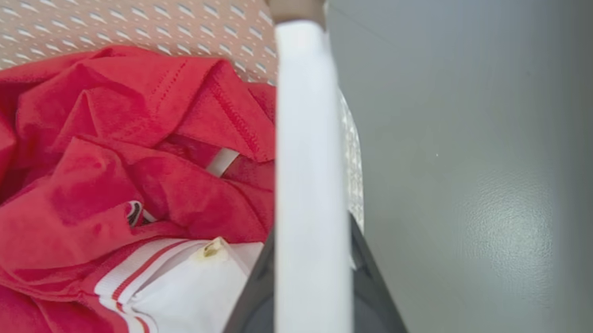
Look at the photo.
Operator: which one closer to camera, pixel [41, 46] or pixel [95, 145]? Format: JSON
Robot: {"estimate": "pixel [95, 145]"}
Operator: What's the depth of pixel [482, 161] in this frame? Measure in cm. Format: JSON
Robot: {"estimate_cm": 20.2}
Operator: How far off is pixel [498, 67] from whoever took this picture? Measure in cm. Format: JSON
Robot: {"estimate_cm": 20.2}
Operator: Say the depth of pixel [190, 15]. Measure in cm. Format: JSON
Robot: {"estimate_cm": 15.3}
